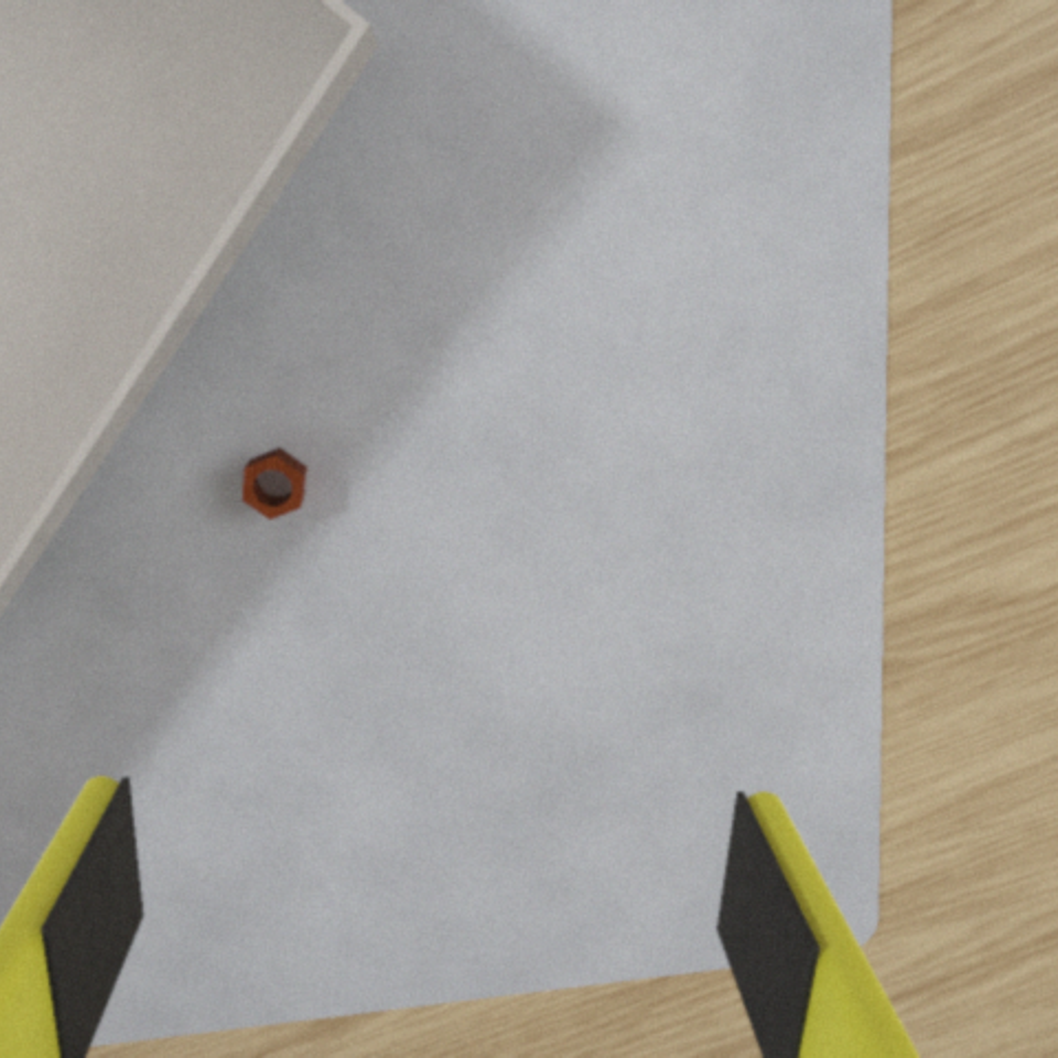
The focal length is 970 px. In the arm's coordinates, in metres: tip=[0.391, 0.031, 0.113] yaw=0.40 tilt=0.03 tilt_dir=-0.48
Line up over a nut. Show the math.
Nut: pixel (265, 499)
Going straight down, the gripper lands at: (427, 466)
Offset right in the image ≈ -0.044 m
Offset up in the image ≈ -0.009 m
Image right, in the arm's axes = (cos(yaw), sin(yaw)) = (cos(0.40), sin(0.40)) = (0.921, 0.389)
Image up, in the arm's axes = (-sin(yaw), cos(yaw)) = (-0.389, 0.921)
Move = offset right × image right + offset up × image up = -0.044 × (0.921, 0.389) + (-0.009) × (-0.389, 0.921) = (-0.037, -0.025) m
Goal = tip + move = (0.391, 0.031) + (-0.037, -0.025) = (0.354, 0.006) m
Length of the move = √((-0.037)² + (-0.025)²) = 0.045 m
Already lined up (within 0.02 m)? 0.045 ≥ 0.02, so no
